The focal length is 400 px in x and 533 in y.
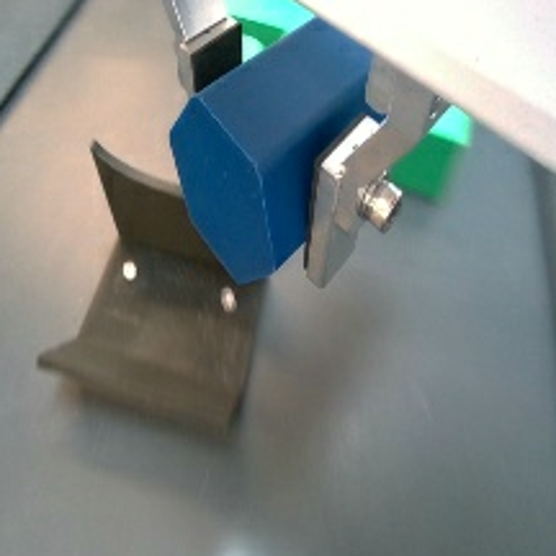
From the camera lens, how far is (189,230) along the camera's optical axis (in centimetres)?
28.3

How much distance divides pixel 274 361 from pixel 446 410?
0.12 m

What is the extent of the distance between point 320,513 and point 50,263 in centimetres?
24.0

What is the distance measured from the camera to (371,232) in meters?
0.33

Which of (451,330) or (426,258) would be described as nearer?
(451,330)

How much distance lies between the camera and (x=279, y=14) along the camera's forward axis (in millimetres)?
369

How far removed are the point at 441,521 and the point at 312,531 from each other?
7.5 centimetres

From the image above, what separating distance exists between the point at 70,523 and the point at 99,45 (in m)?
0.36

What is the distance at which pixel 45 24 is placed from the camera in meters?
0.41

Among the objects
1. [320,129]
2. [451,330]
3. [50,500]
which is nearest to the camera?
[320,129]

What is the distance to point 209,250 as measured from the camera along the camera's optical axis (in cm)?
29.3

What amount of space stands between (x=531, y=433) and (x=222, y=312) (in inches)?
8.20

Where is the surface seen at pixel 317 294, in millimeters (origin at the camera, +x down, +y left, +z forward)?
(9, -29, 301)

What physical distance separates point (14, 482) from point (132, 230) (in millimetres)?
147

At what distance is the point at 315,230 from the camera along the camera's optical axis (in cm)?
11.9

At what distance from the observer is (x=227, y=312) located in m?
0.28

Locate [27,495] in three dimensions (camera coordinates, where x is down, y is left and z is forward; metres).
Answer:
(0.099, 0.151, 0.230)

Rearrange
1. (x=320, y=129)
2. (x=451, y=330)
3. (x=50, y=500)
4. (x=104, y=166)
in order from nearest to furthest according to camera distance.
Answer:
(x=320, y=129) → (x=50, y=500) → (x=104, y=166) → (x=451, y=330)

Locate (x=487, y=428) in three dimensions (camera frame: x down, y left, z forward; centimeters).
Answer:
(7.2, -13.4, 26.5)

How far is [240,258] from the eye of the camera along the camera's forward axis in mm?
131

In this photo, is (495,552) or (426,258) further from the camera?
(426,258)

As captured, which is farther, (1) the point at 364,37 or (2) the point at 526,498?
(2) the point at 526,498

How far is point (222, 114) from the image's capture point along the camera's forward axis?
110mm
